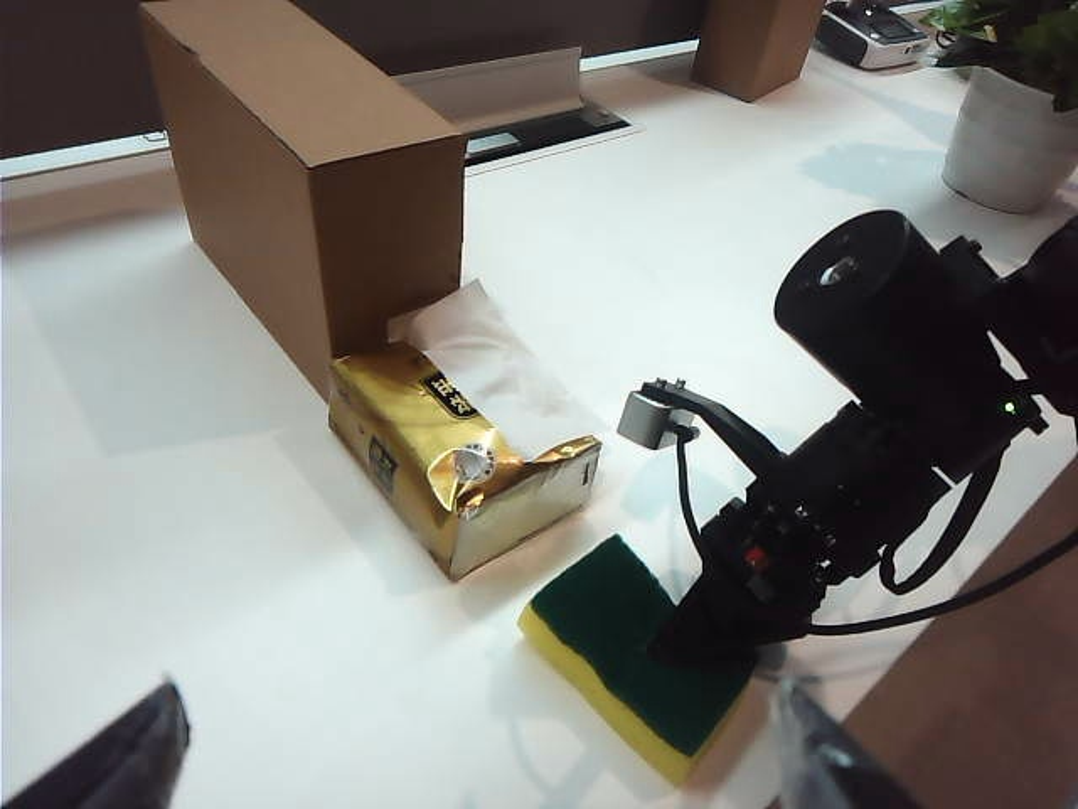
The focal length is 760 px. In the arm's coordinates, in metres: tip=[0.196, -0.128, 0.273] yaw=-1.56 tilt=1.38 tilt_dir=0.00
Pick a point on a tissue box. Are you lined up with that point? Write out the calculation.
Tissue box: pixel (443, 464)
Going straight down, the gripper lands: below the image
Gap right in the image ≈ -0.035 m
Gap up in the image ≈ 0.233 m
Image right, in the arm's axes = (cos(yaw), sin(yaw)) = (cos(-1.56), sin(-1.56)) = (0.011, -1.000)
Image up, in the arm's axes = (-sin(yaw), cos(yaw)) = (1.000, 0.011)
Move = gap right * image right + gap up * image up = -0.035 * (0.011, -1.000) + 0.233 * (1.000, 0.011) = (0.233, 0.038) m
Goal = tip + move = (0.196, -0.128) + (0.233, 0.038) = (0.429, -0.090) m
Distance to move = sqrt(0.233^2 + 0.038^2) = 0.236 m
Lined up (within 0.02 m)? 0.236 >= 0.02, so no
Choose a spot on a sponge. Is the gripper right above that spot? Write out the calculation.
Sponge: pixel (593, 622)
Going straight down, the gripper lands: below the image
Gap right in the image ≈ 0.045 m
Gap up in the image ≈ 0.170 m
Image right, in the arm's axes = (cos(yaw), sin(yaw)) = (cos(-1.56), sin(-1.56)) = (0.011, -1.000)
Image up, in the arm's axes = (-sin(yaw), cos(yaw)) = (1.000, 0.011)
Move = gap right * image right + gap up * image up = 0.045 * (0.011, -1.000) + 0.170 * (1.000, 0.011) = (0.170, -0.043) m
Goal = tip + move = (0.196, -0.128) + (0.170, -0.043) = (0.366, -0.171) m
Distance to move = sqrt(0.170^2 + (-0.043)^2) = 0.175 m
Lined up (within 0.02 m)? 0.175 >= 0.02, so no
